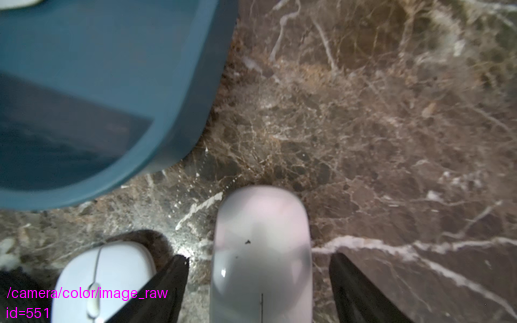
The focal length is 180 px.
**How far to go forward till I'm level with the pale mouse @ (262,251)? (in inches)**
0.2 inches

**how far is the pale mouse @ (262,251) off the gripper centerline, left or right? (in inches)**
Right: 0.1 inches

